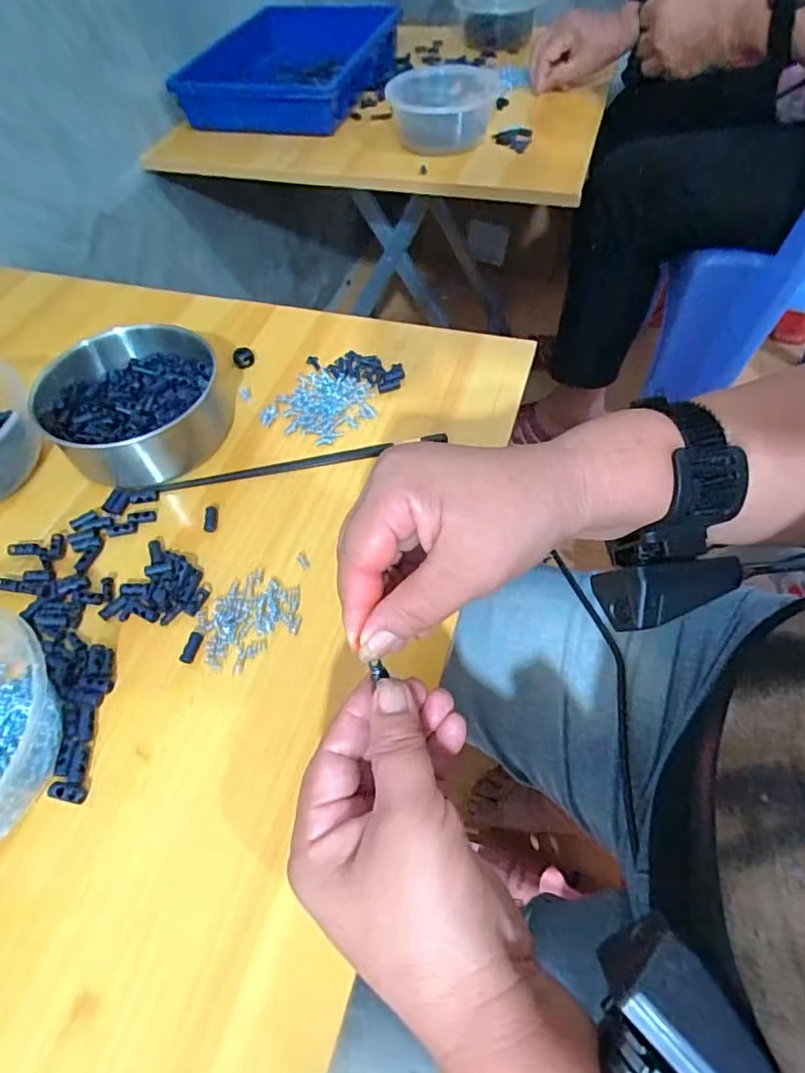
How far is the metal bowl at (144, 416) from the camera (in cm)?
42.5
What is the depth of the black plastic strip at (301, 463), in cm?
40.8
